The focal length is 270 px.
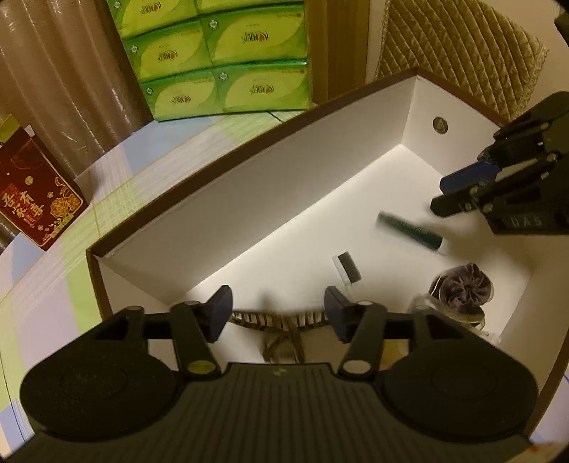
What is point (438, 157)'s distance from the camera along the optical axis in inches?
10.51

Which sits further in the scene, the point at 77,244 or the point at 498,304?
the point at 77,244

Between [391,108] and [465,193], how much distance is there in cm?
12.6

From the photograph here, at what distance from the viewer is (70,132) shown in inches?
34.52

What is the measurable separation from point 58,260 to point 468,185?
46.1 centimetres

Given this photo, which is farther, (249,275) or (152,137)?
(152,137)

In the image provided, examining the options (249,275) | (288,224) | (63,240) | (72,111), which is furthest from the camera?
(72,111)

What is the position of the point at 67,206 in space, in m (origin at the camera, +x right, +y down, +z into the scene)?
(-0.295, -0.029, 0.281)

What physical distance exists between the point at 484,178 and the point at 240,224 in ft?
0.635

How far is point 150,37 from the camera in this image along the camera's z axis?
10.36 inches

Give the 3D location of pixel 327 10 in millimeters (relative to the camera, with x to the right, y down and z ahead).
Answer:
(114, -522, 471)

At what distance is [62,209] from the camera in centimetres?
27.6

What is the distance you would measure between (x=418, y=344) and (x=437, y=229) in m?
0.216

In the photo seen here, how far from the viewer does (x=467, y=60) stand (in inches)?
15.80

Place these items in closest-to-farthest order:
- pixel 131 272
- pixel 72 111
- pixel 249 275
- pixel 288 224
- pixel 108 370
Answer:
pixel 108 370, pixel 131 272, pixel 249 275, pixel 288 224, pixel 72 111

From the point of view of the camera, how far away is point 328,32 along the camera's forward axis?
1.720ft

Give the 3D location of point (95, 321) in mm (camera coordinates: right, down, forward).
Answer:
(-200, 102, 224)

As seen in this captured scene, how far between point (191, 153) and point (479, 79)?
0.630 metres

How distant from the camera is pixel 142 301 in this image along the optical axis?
17.7 centimetres

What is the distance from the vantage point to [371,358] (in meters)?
0.063

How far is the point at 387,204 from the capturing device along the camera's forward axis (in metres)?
0.263

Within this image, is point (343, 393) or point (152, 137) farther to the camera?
point (152, 137)

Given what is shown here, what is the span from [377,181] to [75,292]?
38.0 centimetres
